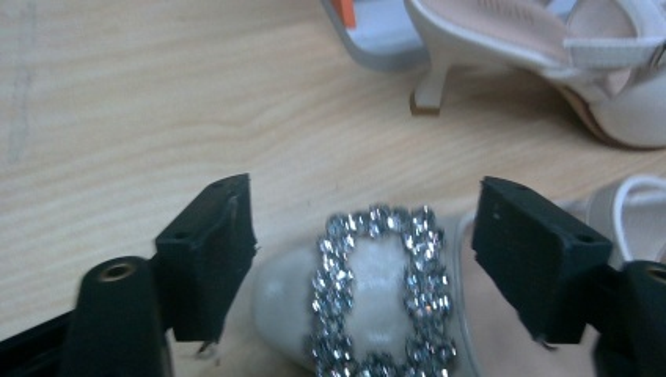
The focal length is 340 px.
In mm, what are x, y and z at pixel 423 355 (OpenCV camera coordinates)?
(28, 52, 105)

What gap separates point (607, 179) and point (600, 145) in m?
0.022

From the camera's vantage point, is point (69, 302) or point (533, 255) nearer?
point (533, 255)

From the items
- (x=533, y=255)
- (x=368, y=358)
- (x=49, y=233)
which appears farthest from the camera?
(x=49, y=233)

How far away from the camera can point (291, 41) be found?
22.6 cm

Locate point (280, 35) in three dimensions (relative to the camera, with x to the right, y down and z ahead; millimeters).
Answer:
(-36, -104, 229)

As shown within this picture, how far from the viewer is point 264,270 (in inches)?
5.61

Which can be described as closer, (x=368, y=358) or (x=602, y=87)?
(x=368, y=358)

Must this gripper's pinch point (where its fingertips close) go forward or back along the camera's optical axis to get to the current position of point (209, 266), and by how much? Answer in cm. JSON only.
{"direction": "back", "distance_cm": 4.1}

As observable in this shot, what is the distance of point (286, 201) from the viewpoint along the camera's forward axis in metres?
0.167

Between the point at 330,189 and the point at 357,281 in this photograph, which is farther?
the point at 330,189

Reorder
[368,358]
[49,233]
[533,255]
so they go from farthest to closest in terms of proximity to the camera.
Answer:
1. [49,233]
2. [368,358]
3. [533,255]

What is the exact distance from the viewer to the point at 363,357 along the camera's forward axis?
0.364 ft

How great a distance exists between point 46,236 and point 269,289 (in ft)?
0.377

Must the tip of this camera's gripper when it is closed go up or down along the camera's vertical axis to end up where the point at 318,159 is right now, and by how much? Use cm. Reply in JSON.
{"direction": "up", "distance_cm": 2.3}

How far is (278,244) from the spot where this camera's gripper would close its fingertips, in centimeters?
5.8

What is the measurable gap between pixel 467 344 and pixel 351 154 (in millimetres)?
102

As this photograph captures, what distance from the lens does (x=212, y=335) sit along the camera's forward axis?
0.074 m

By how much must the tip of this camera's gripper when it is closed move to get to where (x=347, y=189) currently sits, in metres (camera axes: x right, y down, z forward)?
(-0.002, -0.007, 0.057)

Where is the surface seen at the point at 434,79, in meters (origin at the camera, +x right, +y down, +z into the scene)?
(0.053, -0.057, 0.177)

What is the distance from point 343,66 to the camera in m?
0.214

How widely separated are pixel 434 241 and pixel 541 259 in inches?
2.44

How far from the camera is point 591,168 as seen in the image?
17.4cm

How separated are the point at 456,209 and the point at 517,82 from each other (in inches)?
3.93

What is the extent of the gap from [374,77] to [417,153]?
60mm

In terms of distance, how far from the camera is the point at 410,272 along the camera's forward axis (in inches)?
5.12

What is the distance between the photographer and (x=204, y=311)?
7.1cm
